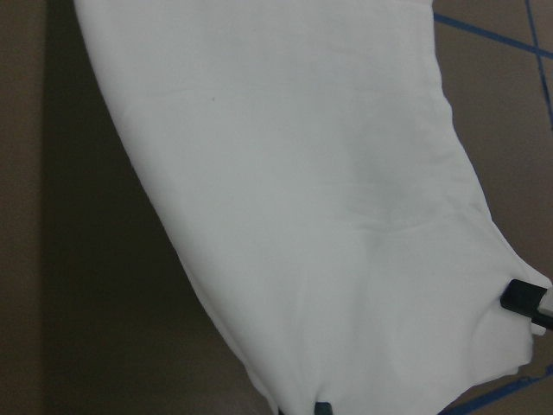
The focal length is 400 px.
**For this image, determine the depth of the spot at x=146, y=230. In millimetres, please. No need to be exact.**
Close to 243 millimeters.

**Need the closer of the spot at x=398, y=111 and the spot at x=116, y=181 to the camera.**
Looks like the spot at x=116, y=181.

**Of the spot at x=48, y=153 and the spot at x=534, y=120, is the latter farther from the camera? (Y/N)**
Y

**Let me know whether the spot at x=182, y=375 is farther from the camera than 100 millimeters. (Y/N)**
Y

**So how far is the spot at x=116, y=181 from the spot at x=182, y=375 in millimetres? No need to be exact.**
Around 122 millimeters.

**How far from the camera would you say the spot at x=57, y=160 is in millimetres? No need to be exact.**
Maybe 226 millimeters.

